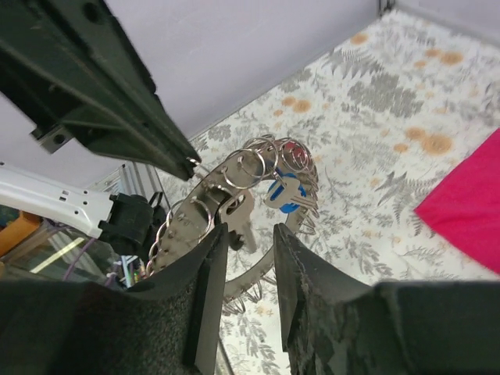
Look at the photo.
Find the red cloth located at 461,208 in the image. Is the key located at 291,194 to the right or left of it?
left
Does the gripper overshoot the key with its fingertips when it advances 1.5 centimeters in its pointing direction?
no
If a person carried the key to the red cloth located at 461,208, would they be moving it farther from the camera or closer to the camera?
farther
